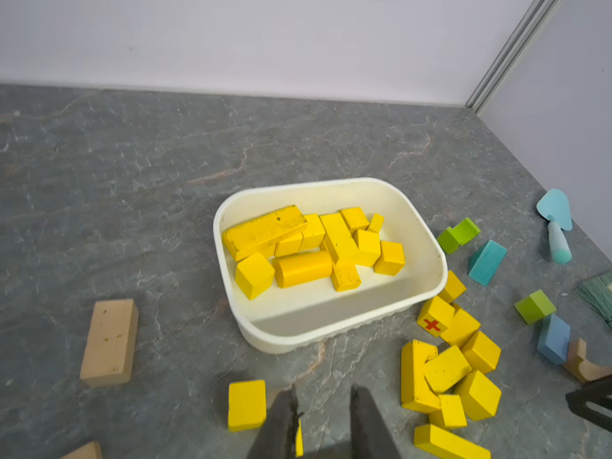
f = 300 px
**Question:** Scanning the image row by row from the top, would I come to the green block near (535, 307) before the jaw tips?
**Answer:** Yes.

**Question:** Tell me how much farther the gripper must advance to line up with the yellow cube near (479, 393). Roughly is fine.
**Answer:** 6 inches.

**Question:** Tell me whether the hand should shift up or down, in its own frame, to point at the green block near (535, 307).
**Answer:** Down.

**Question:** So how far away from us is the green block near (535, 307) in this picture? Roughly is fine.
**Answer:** 16 inches.

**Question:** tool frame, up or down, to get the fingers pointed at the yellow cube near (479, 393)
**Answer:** Down.

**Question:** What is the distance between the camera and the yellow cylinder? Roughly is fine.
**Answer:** 13 inches.

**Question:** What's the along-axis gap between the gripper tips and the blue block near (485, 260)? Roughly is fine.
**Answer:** 12 inches.

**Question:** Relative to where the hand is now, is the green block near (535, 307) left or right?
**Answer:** Right.

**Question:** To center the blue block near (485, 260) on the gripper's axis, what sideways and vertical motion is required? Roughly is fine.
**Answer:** Right 9 inches, down 5 inches.

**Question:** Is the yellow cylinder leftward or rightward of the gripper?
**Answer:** Left.

